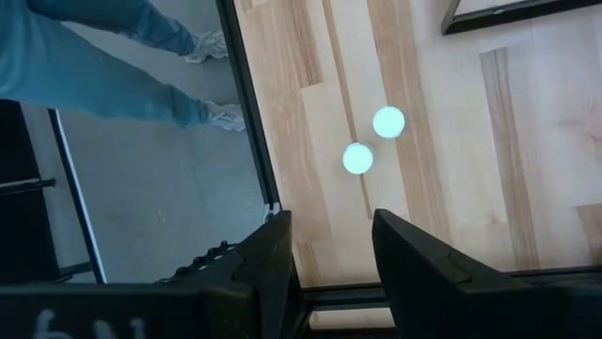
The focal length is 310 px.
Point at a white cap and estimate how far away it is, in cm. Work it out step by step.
Position in the image: (358, 156)
Edge pixels: (358, 143), (358, 174)
Apparent size = 174 - 143 = 31 px
Actual size ≈ 2.8 cm
Distance = focal length · actual size / apparent size = 310 · 2.8 / 31 = 28.0 cm
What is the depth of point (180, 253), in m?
1.45
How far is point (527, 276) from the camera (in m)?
0.29
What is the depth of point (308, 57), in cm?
33.4
